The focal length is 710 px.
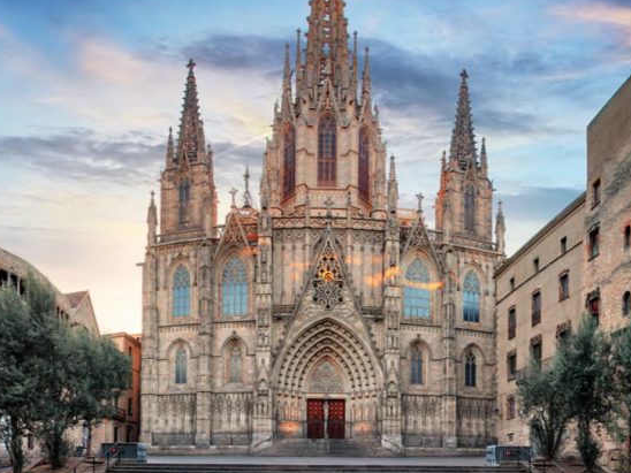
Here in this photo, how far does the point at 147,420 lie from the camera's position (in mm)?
44241

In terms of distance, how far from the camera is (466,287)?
4721 cm

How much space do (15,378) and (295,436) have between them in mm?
24382

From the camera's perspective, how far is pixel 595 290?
93.1 ft

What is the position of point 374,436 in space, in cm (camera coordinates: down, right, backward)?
(1196, 355, -4246)

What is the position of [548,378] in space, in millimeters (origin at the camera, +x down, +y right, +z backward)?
(4530, 7467, -22700)

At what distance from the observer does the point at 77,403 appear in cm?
2315

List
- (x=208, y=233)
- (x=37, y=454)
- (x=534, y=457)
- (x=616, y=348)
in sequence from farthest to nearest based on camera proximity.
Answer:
(x=208, y=233), (x=37, y=454), (x=534, y=457), (x=616, y=348)

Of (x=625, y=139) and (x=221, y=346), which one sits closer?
(x=625, y=139)

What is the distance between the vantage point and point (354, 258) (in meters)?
45.5

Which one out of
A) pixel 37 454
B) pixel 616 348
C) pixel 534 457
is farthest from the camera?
pixel 37 454

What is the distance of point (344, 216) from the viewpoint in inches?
1824

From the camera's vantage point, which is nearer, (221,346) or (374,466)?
(374,466)

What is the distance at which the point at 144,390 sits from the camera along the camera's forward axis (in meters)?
44.8

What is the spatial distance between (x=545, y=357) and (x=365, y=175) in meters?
21.1

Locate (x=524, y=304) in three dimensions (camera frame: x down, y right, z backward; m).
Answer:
(3.71, 11.42, -38.73)

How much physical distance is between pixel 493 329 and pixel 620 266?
2044 centimetres

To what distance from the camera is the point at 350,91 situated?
51.9 m

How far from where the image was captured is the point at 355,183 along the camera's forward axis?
48.8 m

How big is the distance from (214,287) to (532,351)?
19.8 m

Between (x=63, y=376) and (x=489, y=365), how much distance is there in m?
30.8

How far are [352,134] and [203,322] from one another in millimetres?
16872

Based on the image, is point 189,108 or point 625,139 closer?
point 625,139
